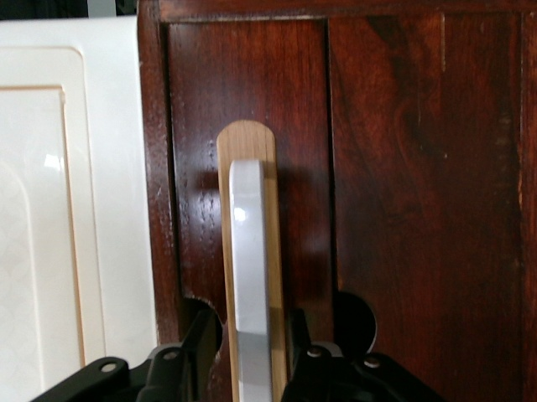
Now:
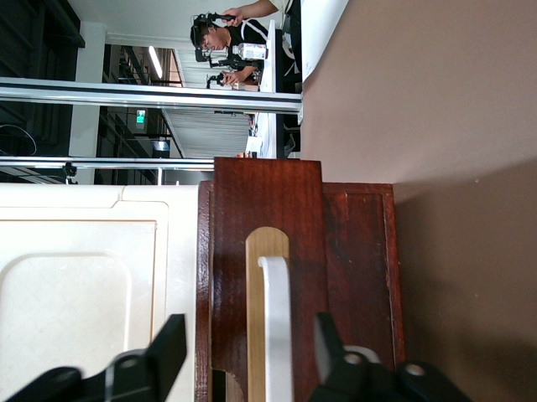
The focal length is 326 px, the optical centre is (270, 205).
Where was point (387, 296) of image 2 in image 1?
[517, 221]
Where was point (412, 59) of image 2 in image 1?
out of view
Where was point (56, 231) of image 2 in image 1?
out of view
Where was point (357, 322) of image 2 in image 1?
[455, 271]
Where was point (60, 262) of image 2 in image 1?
out of view
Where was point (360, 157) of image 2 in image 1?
out of view
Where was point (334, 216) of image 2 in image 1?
[416, 64]
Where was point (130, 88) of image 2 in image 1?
out of view
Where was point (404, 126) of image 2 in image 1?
out of view
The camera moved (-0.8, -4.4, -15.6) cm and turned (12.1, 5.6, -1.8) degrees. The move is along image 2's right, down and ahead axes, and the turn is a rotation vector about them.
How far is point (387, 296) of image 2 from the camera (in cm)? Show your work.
Same point in image 1: (517, 221)
Lens distortion: small
Without the rotation = (517, 221) rotated by (-12.1, -5.6, 1.8) degrees = (476, 296)
Disparity in x = 476 − 387 = 89 px
Pixels from centre = 476 − 270 = 206 px
Depth = (focal length × move right − pixels from centre × move ahead) ÷ disparity = (326 × (-0.8) − 206 × (-15.6)) ÷ 89 = (-260.8 − (-3213.6)) ÷ 89 = 2952.8 ÷ 89 = 33.2 cm
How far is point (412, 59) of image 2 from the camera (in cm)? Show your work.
Same point in image 1: out of view, so can't triangulate
Estimated depth ≈ 31.4 cm
